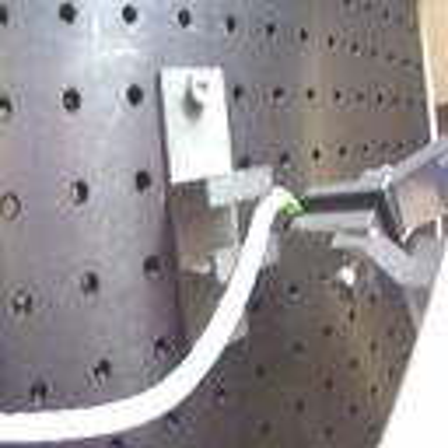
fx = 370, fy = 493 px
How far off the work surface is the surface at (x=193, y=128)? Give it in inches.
Approx. 0.0 inches
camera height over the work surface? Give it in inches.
Approx. 4.9 inches
